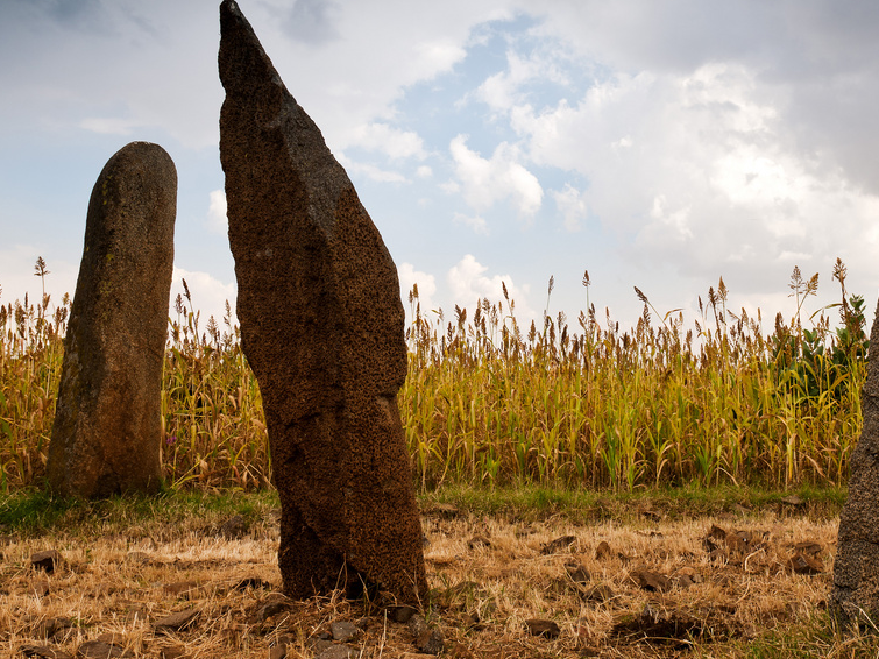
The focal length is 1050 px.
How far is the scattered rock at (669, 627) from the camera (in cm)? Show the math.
Edges: (617, 620), (728, 633)
Real size ≈ 39.2 cm
Apparent size = √((728 − 617)² + (633 − 620)²) = 112 px
Distance = focal length × real size / apparent size = 1050 × 39.2 / 112 = 367.5 cm
